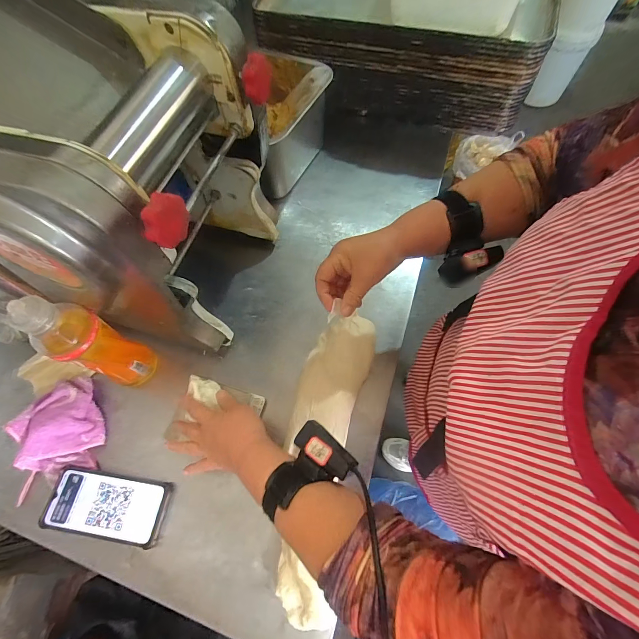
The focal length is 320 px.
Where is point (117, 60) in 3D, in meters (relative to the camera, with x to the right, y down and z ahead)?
(-0.230, -0.295, 0.368)

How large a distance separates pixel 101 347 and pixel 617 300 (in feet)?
1.73

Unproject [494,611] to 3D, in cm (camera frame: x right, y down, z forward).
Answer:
(10.1, 16.9, 18.6)

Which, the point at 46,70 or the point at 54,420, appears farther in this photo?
the point at 54,420

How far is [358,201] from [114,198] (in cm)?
51.5

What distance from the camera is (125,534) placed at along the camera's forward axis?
436mm

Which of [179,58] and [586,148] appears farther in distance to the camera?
[179,58]

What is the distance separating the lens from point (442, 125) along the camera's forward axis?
0.76 meters

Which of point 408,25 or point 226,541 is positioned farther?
point 408,25

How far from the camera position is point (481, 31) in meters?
0.65

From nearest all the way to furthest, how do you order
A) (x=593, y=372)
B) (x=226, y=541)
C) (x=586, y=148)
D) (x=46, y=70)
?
(x=593, y=372)
(x=586, y=148)
(x=46, y=70)
(x=226, y=541)

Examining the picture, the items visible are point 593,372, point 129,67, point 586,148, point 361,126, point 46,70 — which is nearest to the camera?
point 593,372

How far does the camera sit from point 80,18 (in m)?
0.34

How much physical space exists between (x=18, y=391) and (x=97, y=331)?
0.894 ft

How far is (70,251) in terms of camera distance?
0.27 m

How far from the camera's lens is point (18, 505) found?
1.516ft

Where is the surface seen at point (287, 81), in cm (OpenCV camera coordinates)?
(-6.9, -51.6, 70.0)

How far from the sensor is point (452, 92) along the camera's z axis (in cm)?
69.7

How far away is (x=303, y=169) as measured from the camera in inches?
28.05

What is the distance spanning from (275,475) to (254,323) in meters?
0.29

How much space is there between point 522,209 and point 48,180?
0.44 metres

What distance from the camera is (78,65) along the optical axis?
1.123ft

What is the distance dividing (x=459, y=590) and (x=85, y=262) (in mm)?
381
